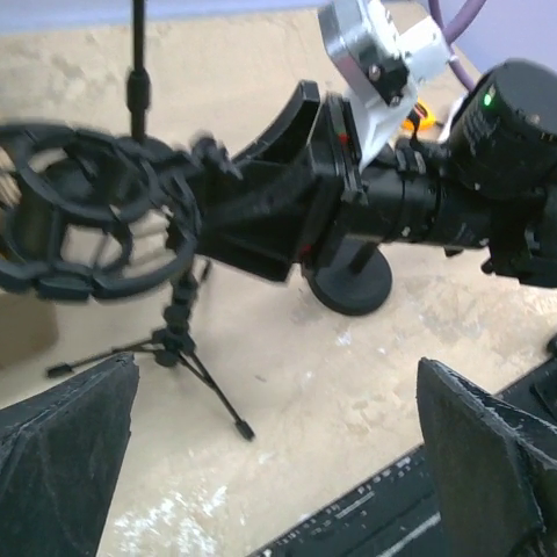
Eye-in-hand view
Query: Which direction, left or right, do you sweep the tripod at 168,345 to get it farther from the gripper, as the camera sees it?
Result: left
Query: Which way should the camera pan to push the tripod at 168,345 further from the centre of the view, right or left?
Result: right
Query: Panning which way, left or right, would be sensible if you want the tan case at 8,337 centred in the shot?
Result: left
